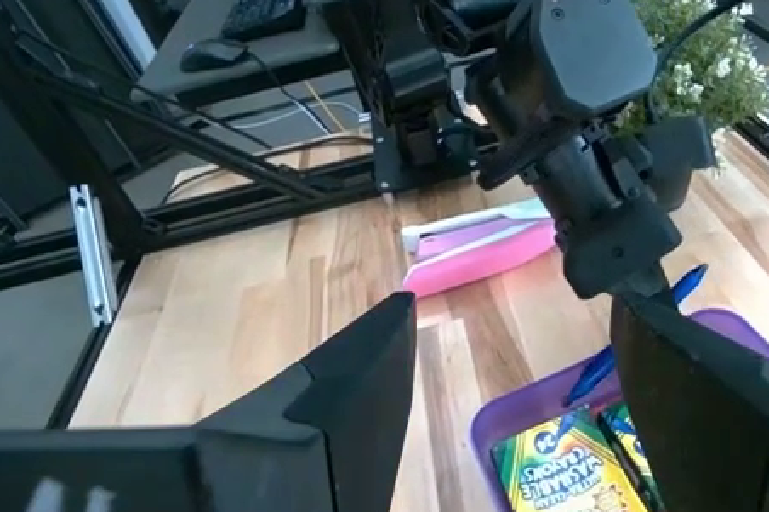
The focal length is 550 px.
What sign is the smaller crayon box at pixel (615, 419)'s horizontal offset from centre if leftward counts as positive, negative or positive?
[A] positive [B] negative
B
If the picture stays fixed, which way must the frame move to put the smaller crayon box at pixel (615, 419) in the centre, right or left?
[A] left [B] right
B
